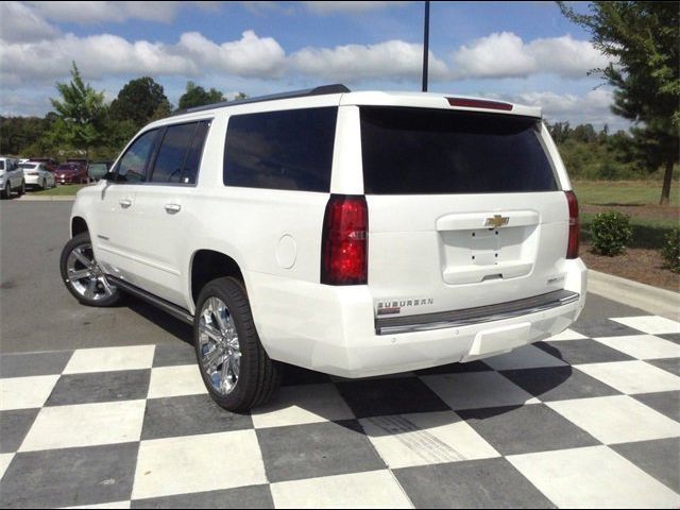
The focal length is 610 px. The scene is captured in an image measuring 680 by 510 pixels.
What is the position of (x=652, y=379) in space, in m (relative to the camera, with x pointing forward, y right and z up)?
(4.57, 2.33, -0.93)

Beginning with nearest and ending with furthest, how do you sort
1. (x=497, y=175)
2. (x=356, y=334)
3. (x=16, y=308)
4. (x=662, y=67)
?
(x=356, y=334), (x=497, y=175), (x=16, y=308), (x=662, y=67)

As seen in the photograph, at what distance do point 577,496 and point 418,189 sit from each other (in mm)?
1694

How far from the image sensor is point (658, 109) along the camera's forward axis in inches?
383

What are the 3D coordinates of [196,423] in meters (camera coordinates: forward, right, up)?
(3.72, -0.87, -1.02)

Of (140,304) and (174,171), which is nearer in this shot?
(174,171)

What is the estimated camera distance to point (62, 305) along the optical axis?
650 cm

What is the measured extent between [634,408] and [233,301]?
2696mm

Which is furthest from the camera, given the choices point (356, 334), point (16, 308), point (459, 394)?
point (16, 308)

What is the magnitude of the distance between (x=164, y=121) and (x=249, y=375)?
8.06 feet

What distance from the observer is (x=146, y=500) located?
2879 millimetres

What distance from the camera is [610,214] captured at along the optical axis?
954 centimetres

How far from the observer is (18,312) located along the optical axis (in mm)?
6195

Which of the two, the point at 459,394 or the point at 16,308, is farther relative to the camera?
the point at 16,308

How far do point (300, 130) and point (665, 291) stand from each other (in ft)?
17.4

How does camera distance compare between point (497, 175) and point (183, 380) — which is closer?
point (497, 175)

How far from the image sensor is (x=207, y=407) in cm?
395

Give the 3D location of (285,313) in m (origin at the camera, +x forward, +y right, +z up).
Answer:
(3.26, -0.29, -0.31)

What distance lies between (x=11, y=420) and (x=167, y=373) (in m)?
1.09

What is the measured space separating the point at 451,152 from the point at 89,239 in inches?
166

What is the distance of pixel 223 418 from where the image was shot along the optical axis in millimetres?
3793

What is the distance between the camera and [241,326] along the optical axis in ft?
11.7

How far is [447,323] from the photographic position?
3.27m
